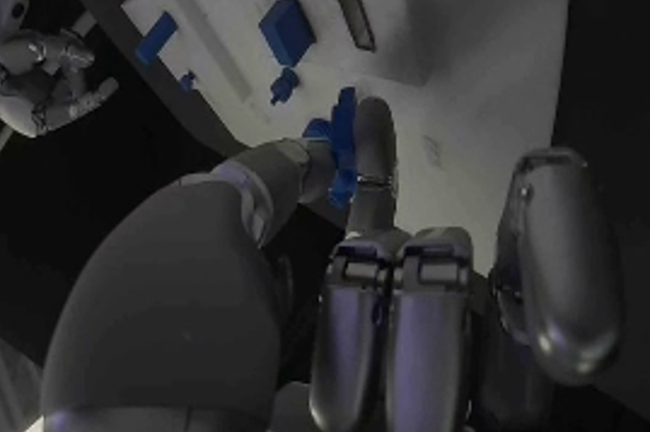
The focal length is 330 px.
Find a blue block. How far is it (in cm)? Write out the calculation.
Pixel: (286, 30)
Opposite edges: (267, 42), (308, 22)
Apparent size = sqrt((308 - 267)^2 + (42 - 22)^2) = 46 px
Physical size ≈ 2.1 cm
Distance = focal length * physical size / apparent size = 330 * 2.1 / 46 = 15.1 cm
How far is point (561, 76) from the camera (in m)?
0.086
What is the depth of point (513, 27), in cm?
8.7
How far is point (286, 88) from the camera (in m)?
0.209
